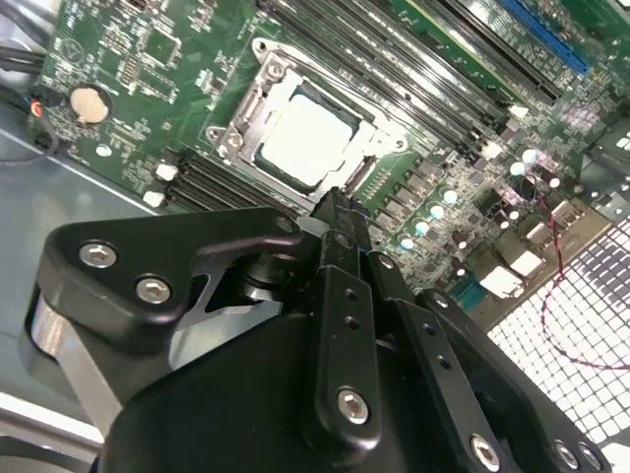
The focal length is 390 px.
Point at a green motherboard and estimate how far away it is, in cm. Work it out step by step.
Location: (202, 103)
Opposite edges: (69, 143), (593, 143)
Size in pixels = 593 − 69 = 524 px
Real size ≈ 31.3 cm
Distance = focal length × real size ÷ size in pixels = 390 × 31.3 ÷ 524 = 23.3 cm
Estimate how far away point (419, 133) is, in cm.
22.7
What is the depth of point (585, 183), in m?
0.235
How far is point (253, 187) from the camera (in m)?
0.245
